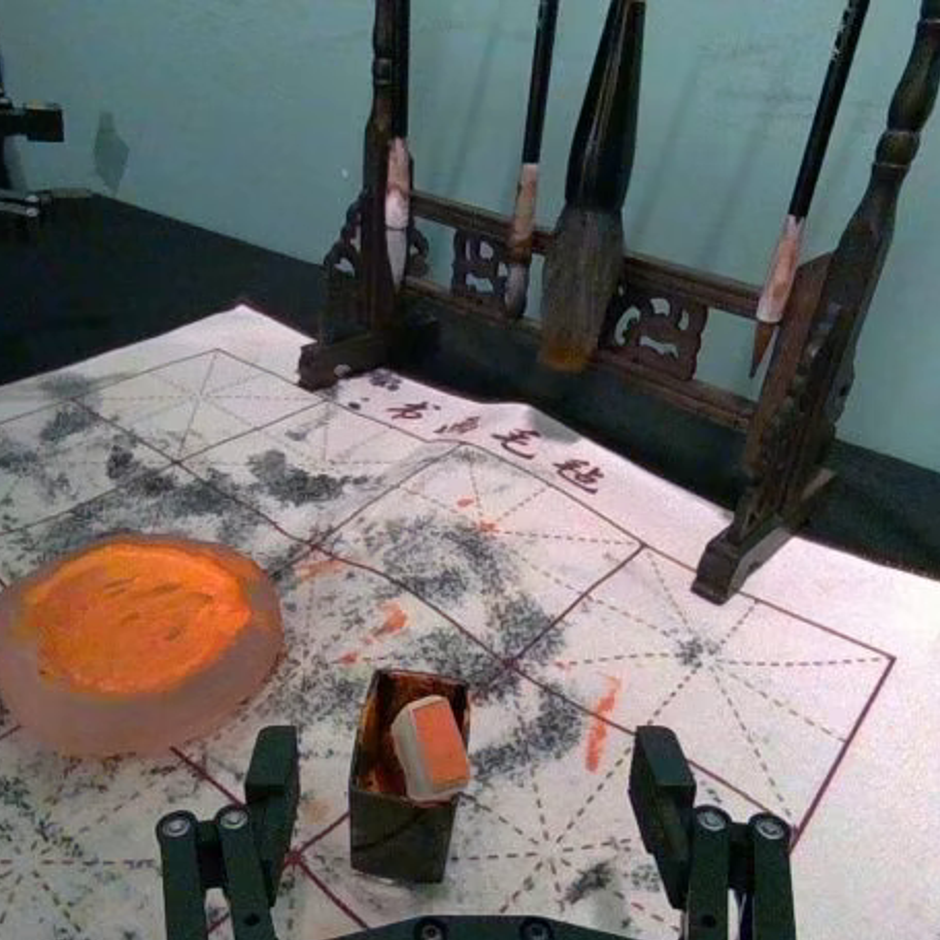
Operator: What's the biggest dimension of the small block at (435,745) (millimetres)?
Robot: Roughly 23 mm.
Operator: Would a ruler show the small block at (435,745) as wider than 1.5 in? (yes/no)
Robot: No.
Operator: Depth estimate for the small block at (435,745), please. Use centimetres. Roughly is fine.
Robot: Roughly 17 cm.
